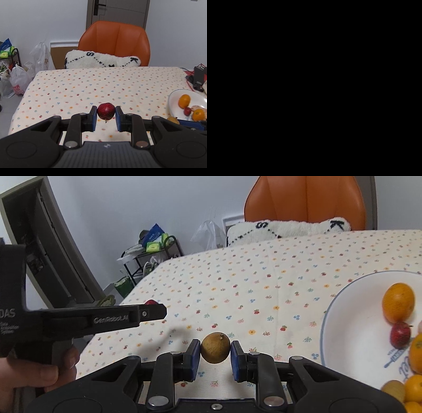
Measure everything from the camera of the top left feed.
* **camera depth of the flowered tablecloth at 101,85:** 39.1cm.
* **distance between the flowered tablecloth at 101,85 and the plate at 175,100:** 24.0cm.
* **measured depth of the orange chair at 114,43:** 80.3cm.
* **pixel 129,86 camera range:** 39.9cm.
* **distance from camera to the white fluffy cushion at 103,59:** 73.0cm.
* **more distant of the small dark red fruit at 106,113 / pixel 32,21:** Pixel 32,21.
